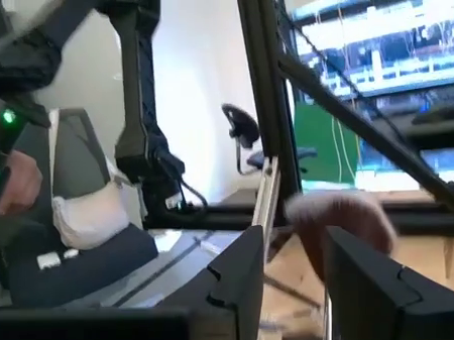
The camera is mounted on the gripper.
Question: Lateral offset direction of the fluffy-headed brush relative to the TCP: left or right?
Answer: right

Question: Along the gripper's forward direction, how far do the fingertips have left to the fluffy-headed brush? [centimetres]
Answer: 4.0 cm

